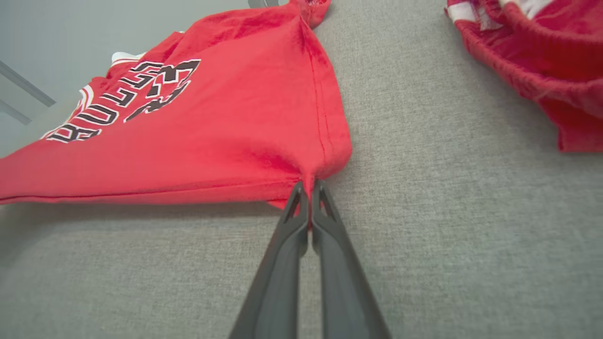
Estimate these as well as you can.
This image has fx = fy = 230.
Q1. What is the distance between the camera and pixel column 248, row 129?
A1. Roughly 157 millimetres.

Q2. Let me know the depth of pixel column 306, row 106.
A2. 160 millimetres.

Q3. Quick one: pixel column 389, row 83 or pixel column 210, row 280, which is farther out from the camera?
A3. Pixel column 389, row 83 is deeper.

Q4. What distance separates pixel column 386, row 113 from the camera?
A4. 145 millimetres from the camera.

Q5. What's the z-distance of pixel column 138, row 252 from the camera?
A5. About 152 millimetres.

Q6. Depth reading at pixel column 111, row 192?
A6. The depth is 158 millimetres.

